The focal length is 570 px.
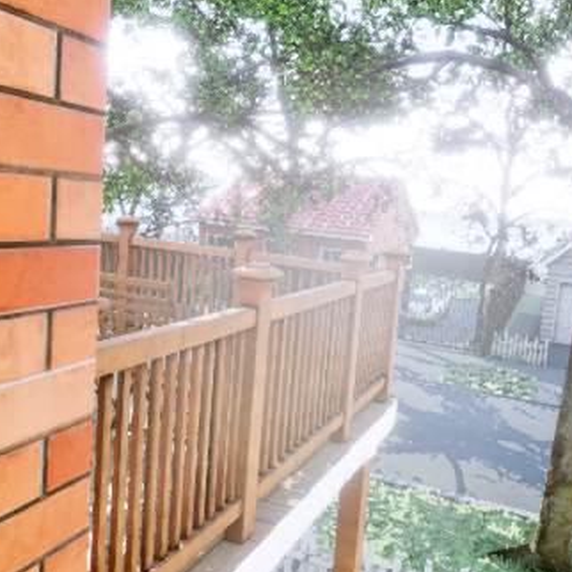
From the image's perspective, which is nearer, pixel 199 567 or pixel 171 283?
pixel 199 567

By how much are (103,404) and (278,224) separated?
20.2 metres

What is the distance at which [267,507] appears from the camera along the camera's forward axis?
2.61 metres

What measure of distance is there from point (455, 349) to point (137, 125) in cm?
1413

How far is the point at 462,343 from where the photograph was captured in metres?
22.6

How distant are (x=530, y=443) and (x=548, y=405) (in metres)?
3.42

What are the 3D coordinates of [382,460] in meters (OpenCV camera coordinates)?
(2.16, 3.77, 12.20)

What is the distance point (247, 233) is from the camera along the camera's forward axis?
434 cm

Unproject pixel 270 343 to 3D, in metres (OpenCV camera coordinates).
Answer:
(-0.04, 0.24, 2.40)

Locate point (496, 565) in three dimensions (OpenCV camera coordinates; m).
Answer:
(3.27, 4.30, 8.47)

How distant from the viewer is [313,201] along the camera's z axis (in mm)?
25487

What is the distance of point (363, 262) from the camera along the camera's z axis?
3.10 metres

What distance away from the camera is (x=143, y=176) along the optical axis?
17258 mm

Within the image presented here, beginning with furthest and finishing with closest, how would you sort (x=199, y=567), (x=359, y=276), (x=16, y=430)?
1. (x=359, y=276)
2. (x=199, y=567)
3. (x=16, y=430)

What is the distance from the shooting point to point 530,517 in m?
9.92

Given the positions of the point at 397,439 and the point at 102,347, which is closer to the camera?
the point at 102,347

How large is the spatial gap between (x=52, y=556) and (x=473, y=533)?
9.70 metres

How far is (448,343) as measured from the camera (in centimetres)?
2255

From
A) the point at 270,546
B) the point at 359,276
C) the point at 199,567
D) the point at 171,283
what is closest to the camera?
the point at 199,567

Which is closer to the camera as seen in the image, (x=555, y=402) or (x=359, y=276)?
(x=359, y=276)

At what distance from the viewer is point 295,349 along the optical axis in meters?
2.62

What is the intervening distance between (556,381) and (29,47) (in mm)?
20192

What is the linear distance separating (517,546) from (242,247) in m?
7.35
